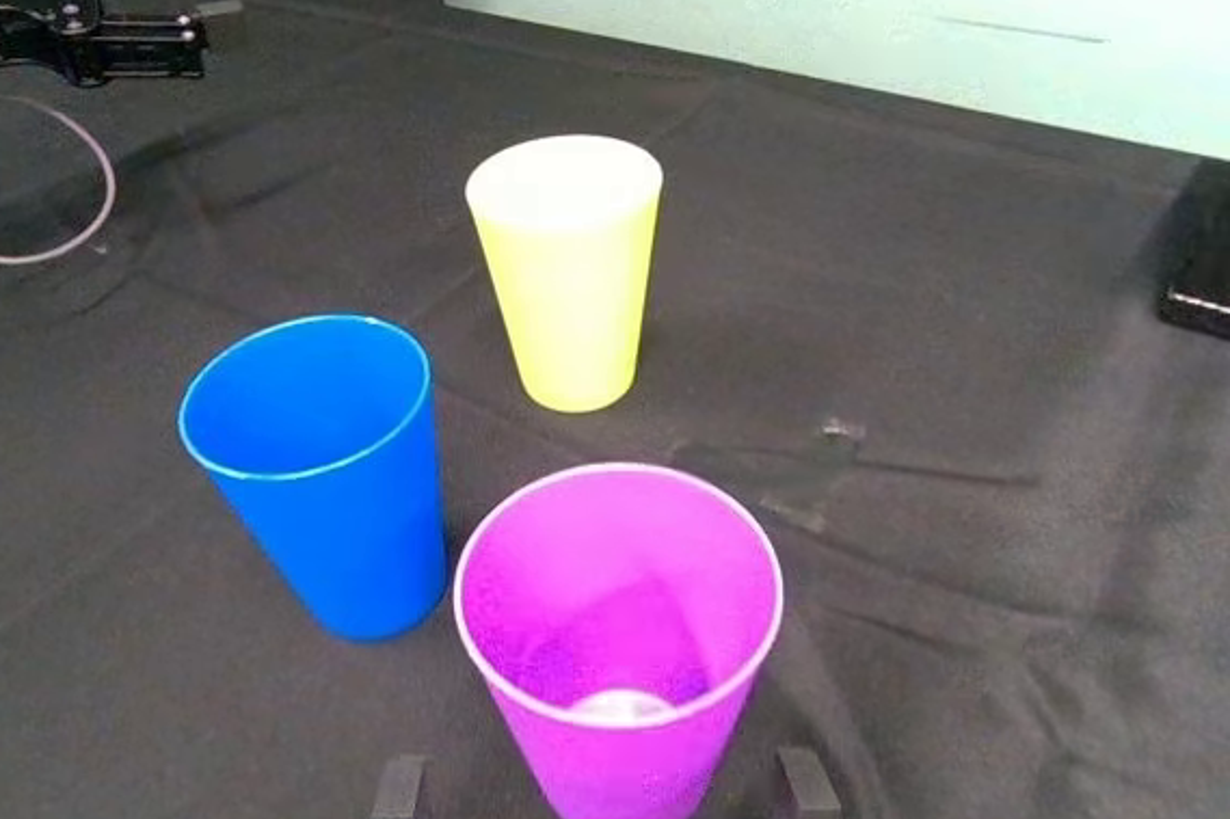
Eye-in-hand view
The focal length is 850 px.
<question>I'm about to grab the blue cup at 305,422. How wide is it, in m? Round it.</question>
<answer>0.05 m</answer>
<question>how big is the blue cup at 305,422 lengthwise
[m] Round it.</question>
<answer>0.09 m</answer>
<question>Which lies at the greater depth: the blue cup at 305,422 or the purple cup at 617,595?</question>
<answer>the blue cup</answer>
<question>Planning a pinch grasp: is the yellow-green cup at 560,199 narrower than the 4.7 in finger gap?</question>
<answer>yes</answer>
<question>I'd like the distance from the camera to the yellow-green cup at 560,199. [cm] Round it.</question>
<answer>30 cm</answer>
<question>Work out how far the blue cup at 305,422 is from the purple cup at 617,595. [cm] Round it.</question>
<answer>11 cm</answer>
